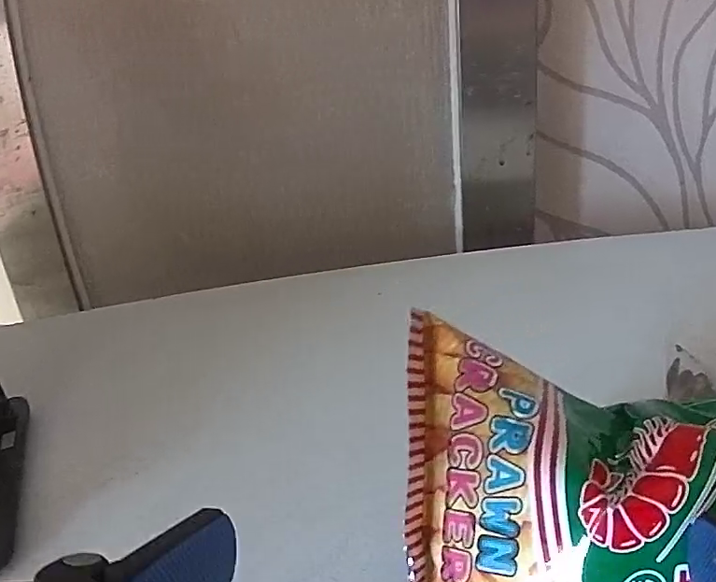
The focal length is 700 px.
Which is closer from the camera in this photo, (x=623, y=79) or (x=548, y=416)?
(x=548, y=416)

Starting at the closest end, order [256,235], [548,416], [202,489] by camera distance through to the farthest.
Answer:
[548,416] < [202,489] < [256,235]

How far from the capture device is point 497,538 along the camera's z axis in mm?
151

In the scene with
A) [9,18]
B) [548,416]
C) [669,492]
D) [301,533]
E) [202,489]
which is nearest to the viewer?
[669,492]

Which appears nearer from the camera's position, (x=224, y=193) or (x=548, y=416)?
(x=548, y=416)

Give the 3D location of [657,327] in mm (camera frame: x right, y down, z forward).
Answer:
(149, 17, 327)

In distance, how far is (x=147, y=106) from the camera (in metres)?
0.43

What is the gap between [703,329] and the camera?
12.69 inches

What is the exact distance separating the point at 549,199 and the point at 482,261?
0.16m

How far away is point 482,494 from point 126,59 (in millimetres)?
373

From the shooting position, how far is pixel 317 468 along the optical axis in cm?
27.0

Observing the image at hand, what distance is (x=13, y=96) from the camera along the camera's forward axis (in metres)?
0.41

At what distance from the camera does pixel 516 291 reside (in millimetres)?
369

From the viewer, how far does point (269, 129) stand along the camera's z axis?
17.53 inches

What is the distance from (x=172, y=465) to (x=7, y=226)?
10.47 inches

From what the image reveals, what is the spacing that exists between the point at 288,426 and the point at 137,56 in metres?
0.27

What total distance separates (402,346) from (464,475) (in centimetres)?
17.8

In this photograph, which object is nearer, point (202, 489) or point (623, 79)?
point (202, 489)

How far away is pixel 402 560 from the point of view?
0.742ft

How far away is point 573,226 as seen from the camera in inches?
21.58

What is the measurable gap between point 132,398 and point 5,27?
256 mm

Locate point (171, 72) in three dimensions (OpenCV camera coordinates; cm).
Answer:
(-12.2, -14.0, 42.2)

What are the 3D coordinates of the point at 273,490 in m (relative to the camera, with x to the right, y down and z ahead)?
(-0.034, 0.076, 0.261)
